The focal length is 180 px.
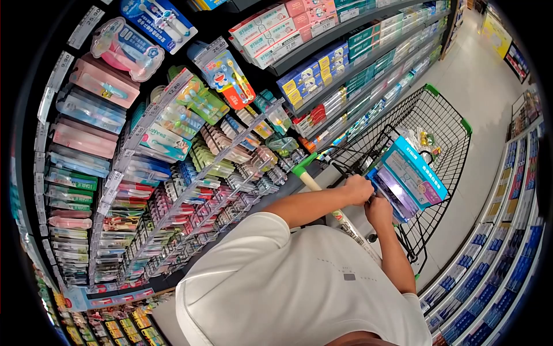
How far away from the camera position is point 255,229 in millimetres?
259

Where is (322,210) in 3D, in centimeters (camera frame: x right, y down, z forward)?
(9.8, 8.2, 40.8)

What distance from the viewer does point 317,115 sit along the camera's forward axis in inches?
30.90

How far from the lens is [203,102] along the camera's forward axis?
0.446m

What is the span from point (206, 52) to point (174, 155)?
36.9 centimetres

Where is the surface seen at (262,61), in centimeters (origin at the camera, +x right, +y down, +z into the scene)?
(-4.7, -29.3, 38.4)

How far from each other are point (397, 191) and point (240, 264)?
1.665 ft

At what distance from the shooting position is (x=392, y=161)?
17.52 inches

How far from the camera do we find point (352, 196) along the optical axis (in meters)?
0.448

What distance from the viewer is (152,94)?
1.262ft

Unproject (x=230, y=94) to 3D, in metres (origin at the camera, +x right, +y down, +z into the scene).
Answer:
(-0.141, -0.231, 0.447)

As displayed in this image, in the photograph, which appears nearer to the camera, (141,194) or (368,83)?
(141,194)

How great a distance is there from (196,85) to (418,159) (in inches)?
25.04

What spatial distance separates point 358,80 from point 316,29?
480mm

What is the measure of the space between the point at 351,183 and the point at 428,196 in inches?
9.70

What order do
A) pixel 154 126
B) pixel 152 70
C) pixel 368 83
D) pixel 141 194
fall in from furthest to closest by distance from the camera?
pixel 368 83, pixel 141 194, pixel 154 126, pixel 152 70

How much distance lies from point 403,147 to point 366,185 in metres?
0.155

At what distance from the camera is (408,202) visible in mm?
449

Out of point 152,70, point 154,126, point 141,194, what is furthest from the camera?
point 141,194

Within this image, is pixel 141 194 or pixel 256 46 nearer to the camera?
pixel 256 46

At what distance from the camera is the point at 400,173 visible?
0.445 metres

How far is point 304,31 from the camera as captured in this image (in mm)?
356
